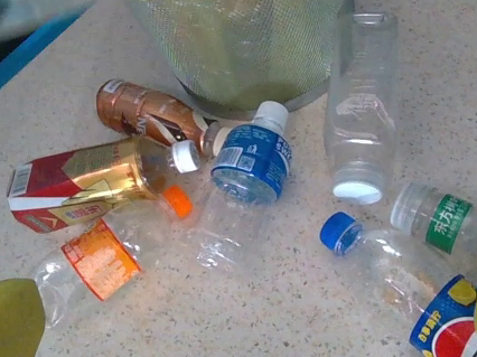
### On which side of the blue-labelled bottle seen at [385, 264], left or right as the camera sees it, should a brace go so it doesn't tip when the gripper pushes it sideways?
right

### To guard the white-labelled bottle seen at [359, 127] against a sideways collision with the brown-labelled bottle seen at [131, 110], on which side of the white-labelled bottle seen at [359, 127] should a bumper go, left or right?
left

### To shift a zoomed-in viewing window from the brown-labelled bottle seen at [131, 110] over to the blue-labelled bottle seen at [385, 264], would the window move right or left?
right

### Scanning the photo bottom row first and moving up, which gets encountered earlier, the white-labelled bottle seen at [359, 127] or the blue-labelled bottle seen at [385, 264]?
the blue-labelled bottle

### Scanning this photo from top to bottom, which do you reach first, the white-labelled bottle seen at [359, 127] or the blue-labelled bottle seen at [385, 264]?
the white-labelled bottle

